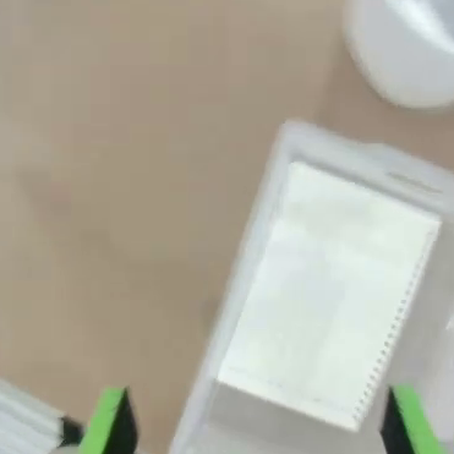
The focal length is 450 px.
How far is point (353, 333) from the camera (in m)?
0.394
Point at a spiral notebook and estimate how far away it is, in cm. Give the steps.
Position in the image: (346, 251)
Edge pixels: (286, 406), (368, 187)
Apparent size = √((368 - 286)² + (406 - 187)²) = 234 px
Physical size ≈ 21.2 cm
Distance from the camera = focal length × physical size / apparent size = 450 × 21.2 / 234 = 40.8 cm
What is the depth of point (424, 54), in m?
0.263
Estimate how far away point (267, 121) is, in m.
0.380
